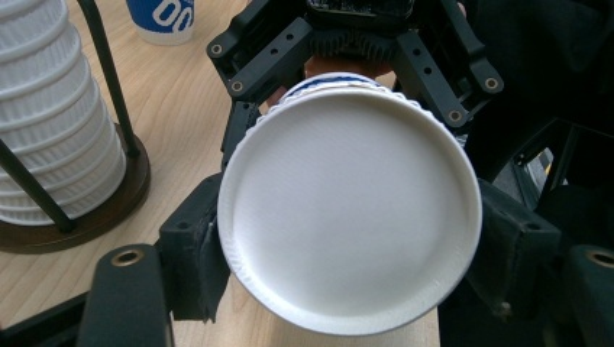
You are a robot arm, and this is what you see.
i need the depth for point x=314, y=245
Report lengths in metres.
I'd say 0.07 m.
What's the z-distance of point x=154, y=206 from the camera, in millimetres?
Roughly 214 mm from the viewpoint.
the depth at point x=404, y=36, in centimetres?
14 cm or so.
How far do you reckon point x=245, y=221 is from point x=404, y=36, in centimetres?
11 cm or so.
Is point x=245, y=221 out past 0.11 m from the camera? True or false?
false
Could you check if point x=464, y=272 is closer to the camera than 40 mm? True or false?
false
